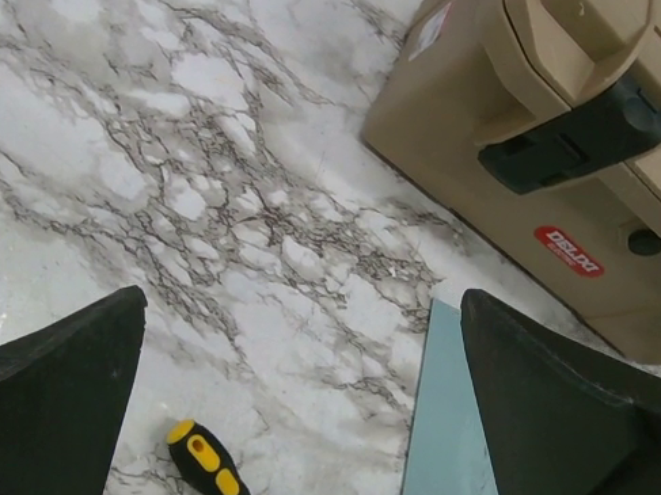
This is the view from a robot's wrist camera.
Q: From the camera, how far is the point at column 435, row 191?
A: 46.1 cm
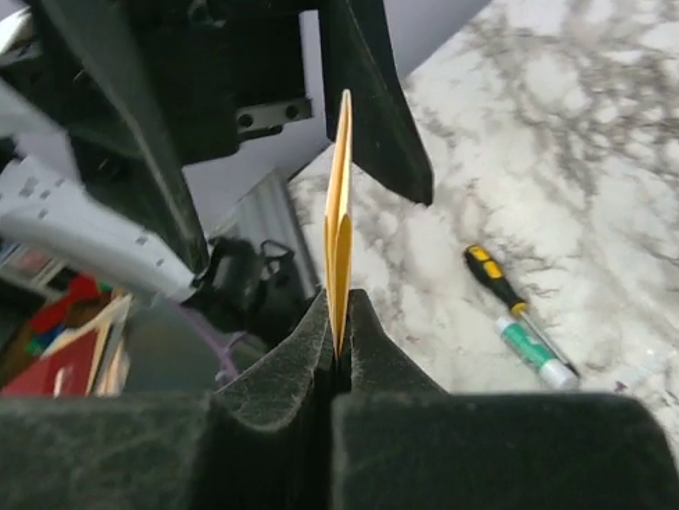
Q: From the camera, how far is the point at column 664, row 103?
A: 47.4 cm
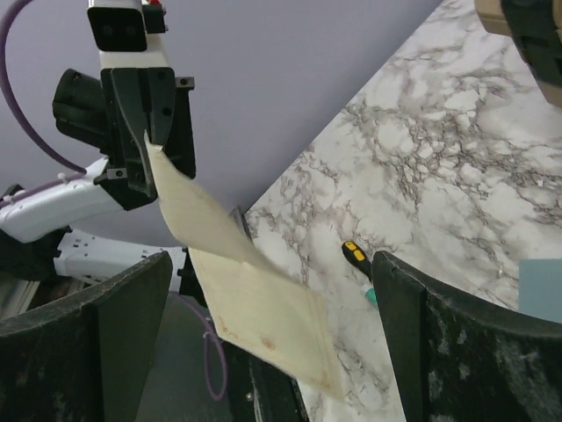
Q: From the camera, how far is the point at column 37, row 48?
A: 61.6 cm
